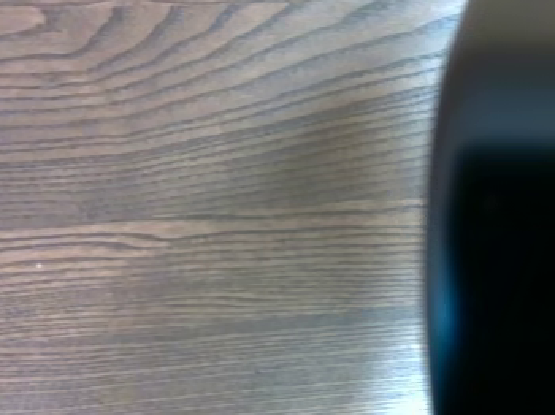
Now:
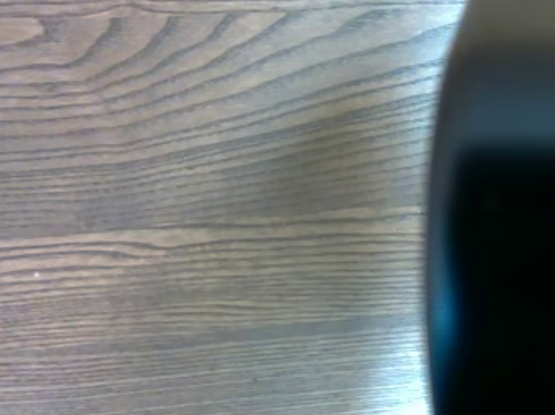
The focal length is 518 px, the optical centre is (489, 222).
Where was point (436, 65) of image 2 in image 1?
[440, 57]
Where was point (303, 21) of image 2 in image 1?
[306, 11]
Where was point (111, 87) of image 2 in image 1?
[113, 78]
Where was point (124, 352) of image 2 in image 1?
[127, 343]
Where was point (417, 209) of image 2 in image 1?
[420, 202]
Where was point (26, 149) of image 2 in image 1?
[28, 140]
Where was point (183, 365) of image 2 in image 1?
[185, 356]
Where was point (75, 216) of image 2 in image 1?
[77, 207]
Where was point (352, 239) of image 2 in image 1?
[355, 232]
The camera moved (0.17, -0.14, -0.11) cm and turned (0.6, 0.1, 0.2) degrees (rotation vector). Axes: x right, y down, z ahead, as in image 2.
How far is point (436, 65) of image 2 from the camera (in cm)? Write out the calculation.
In image 1: (440, 57)
Lens distortion: small
With the camera's turn undone = (440, 57) rotated by (-0.6, -0.1, -0.2) degrees = (439, 63)
Shift in x = 439 − 436 = 3 px, too small to triangulate
Depth by eye ≈ 31.6 cm
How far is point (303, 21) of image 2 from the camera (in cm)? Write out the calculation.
In image 1: (306, 11)
Lens distortion: small
With the camera's turn undone = (306, 11) rotated by (-0.6, -0.1, -0.2) degrees = (305, 18)
Shift in y = 18 − 21 = -3 px, too small to triangulate
Depth by eye ≈ 30.0 cm
